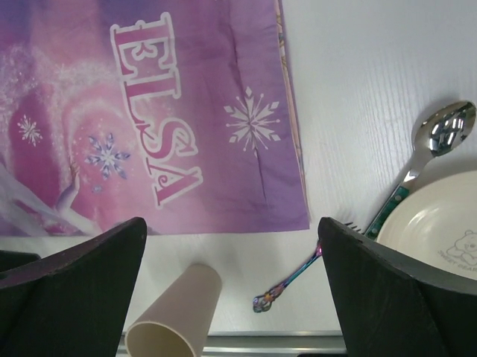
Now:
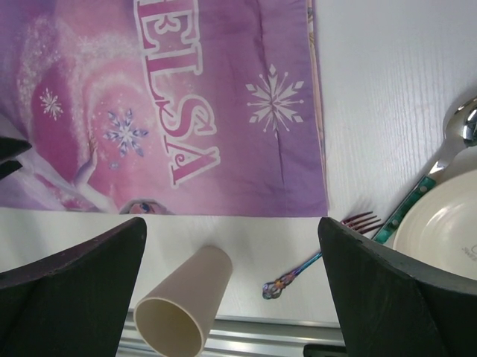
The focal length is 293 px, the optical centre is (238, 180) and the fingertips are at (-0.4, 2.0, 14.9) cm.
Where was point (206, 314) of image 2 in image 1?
[198, 333]
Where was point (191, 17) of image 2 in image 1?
[168, 44]
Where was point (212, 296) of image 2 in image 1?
[203, 313]
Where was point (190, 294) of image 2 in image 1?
[181, 315]
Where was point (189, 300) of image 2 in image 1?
[180, 321]
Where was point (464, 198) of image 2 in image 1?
[436, 205]
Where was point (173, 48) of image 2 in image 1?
[151, 74]
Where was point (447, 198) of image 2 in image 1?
[421, 206]
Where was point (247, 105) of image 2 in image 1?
[226, 126]
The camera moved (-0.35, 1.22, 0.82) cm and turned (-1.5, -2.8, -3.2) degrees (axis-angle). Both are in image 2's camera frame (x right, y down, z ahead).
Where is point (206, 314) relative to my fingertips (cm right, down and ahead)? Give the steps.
Match in image 1: (198, 333)
Lens distortion: small
With the camera's turn undone = (198, 333) rotated by (1.5, 2.8, 3.2) degrees = (205, 320)
Parallax in y = 320 - 314 = 6 px, too small to triangulate
Depth: about 31.5 cm
Right of the camera = (x - centre x) * depth / focal length = (206 - 238) * 31.5 / 293 = -3.4 cm
Down from the camera = (y - centre y) * depth / focal length = (314 - 180) * 31.5 / 293 = 14.4 cm
Offset = (right, down, depth) - fingertips = (-3.4, 14.4, 31.5) - (-0.4, 2.0, 14.9) = (-3.0, 12.4, 16.6) cm
Between the fingers? no
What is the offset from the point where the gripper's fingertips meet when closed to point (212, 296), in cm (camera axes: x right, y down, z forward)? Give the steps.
Match in image 1: (203, 313)
Lens distortion: small
With the camera's turn undone = (203, 313) rotated by (1.5, 2.8, 3.2) degrees = (211, 301)
Parallax in y = 301 - 296 = 5 px, too small to triangulate
Depth: about 33.8 cm
Right of the camera = (x - centre x) * depth / focal length = (212 - 238) * 33.8 / 293 = -3.0 cm
Down from the camera = (y - centre y) * depth / focal length = (296 - 180) * 33.8 / 293 = 13.4 cm
Offset = (right, down, depth) - fingertips = (-3.0, 13.4, 33.8) - (-0.4, 2.0, 14.9) = (-2.6, 11.4, 18.9) cm
Between the fingers? no
